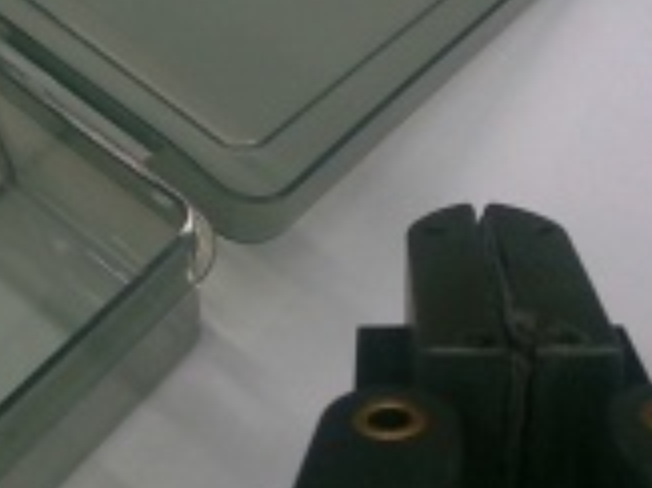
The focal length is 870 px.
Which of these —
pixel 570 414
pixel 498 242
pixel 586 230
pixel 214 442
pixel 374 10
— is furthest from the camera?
pixel 374 10

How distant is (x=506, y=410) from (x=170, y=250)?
4.7 centimetres

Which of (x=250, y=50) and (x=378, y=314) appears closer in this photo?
(x=378, y=314)

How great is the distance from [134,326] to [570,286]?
2.10 inches

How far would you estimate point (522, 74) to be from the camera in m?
0.18

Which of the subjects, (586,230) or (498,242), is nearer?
(498,242)

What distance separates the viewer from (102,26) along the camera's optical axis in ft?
0.58

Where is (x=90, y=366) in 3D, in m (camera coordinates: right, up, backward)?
(-0.028, -0.015, -0.107)

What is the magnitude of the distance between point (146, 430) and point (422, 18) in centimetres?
10.1

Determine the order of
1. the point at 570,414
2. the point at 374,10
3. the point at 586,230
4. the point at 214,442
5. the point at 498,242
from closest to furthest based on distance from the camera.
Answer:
the point at 570,414
the point at 498,242
the point at 214,442
the point at 586,230
the point at 374,10

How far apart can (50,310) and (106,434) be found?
24 millimetres

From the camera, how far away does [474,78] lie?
18.0 cm

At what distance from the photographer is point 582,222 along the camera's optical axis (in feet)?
0.54

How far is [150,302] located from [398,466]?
51mm

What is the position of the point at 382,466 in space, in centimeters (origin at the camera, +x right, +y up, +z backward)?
(0.4, -1.7, -6.6)

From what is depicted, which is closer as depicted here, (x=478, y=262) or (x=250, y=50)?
(x=478, y=262)

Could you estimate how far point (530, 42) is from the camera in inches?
7.27

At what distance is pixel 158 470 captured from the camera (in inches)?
5.56

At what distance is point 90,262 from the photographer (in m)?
0.15

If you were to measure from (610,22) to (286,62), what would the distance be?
0.07m

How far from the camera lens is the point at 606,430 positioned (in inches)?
2.77

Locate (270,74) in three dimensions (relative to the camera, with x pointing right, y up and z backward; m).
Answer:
(-0.011, 0.034, -0.175)

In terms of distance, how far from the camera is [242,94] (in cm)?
17.2
